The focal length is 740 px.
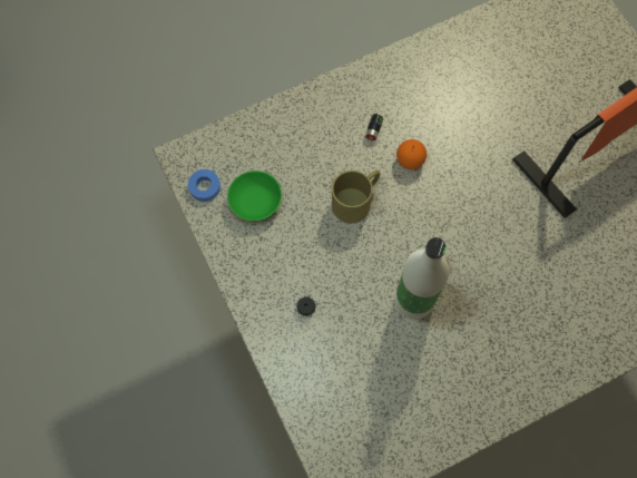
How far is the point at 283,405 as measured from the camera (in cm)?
135.1

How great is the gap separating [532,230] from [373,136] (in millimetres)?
371

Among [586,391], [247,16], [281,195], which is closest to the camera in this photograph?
[586,391]

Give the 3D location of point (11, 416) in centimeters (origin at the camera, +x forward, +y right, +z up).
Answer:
(210.7, -88.2, -50.9)

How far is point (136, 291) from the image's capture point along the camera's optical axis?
7.330 feet

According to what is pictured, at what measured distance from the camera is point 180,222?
231.2 centimetres

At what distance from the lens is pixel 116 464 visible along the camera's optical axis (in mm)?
2057

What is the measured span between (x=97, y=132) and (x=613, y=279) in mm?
1695

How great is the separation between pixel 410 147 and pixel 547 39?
43.5cm

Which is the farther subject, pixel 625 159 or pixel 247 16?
pixel 247 16

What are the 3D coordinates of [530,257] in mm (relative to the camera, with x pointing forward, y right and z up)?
(1446, 416, -37)

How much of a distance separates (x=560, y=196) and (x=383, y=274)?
39.1cm

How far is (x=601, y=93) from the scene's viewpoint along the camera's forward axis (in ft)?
5.164

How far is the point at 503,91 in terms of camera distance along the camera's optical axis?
5.176 ft

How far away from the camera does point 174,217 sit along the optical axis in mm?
2318

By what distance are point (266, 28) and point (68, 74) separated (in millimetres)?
695

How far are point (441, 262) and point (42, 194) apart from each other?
5.217 feet

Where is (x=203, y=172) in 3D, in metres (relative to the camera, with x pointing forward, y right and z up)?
(1.498, -0.234, 0.136)

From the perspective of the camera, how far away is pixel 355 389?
4.460ft

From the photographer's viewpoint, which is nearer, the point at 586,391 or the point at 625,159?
the point at 586,391

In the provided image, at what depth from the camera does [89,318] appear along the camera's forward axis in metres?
2.206

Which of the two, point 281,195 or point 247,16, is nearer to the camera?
point 281,195

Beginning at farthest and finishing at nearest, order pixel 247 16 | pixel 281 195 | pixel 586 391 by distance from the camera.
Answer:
1. pixel 247 16
2. pixel 281 195
3. pixel 586 391
